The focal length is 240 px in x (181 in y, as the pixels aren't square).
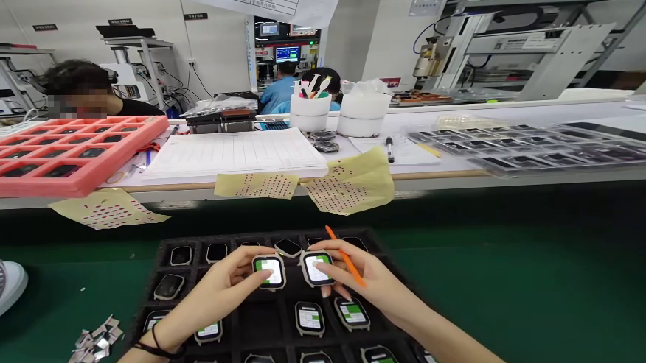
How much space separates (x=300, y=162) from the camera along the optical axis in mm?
396

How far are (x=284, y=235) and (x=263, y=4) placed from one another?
1.593 ft

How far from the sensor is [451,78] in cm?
149.5

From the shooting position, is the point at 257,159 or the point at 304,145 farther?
the point at 304,145

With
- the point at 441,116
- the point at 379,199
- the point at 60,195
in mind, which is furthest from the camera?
the point at 441,116

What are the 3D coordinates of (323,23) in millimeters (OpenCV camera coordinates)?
(4, -195, 210)

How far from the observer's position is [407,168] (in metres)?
0.427

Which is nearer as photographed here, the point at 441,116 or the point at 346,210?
the point at 346,210

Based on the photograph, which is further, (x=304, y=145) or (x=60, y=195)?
(x=304, y=145)

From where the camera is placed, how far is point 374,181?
0.397 metres

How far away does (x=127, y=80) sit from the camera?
5.340 ft

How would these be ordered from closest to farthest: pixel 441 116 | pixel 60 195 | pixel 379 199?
pixel 60 195 < pixel 379 199 < pixel 441 116

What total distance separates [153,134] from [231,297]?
450mm

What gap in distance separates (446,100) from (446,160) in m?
0.930

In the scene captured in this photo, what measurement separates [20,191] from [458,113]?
0.950 meters

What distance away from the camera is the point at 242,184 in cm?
33.7

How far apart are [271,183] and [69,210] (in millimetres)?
345

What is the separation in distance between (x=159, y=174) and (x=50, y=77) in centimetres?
89.1

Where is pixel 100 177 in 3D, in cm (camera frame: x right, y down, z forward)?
(-32.6, -0.1, 27.4)

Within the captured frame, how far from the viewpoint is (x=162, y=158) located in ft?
1.189

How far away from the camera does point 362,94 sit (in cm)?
48.7

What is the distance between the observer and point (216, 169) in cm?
35.0

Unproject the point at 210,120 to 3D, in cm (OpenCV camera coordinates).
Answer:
(-25.0, -18.8, 48.4)
